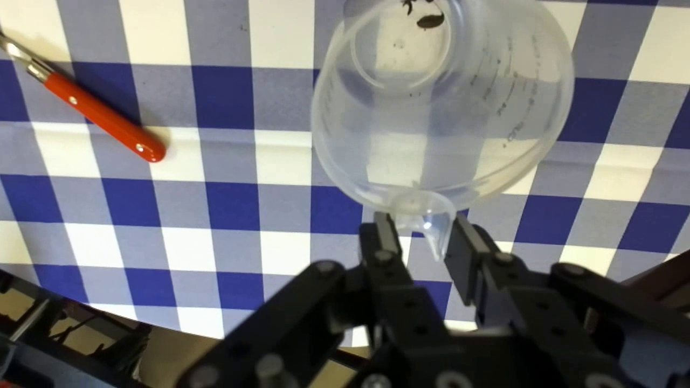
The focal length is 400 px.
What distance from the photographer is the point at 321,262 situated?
0.122m

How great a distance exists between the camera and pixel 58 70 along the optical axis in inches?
10.33

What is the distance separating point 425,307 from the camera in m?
0.097

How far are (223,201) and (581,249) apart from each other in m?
0.295

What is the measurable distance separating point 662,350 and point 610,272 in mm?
286

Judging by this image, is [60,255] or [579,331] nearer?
[579,331]

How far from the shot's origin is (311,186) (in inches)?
11.90

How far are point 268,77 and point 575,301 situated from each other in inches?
8.62

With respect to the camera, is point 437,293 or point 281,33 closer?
point 281,33

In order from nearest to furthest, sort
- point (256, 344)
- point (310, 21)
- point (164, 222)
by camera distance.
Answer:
point (256, 344) → point (310, 21) → point (164, 222)

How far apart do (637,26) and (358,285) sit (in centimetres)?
25.7

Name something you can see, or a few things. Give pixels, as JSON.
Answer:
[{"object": "jug", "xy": [441, 119]}]

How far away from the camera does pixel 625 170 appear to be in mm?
294

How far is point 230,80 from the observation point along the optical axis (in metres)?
0.265

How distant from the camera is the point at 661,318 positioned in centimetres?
10.3

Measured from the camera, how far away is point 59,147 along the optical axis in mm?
289

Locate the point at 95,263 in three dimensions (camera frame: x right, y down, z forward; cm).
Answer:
(-21.5, 5.9, 34.1)

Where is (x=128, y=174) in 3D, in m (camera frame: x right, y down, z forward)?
(-0.163, -0.016, 0.299)
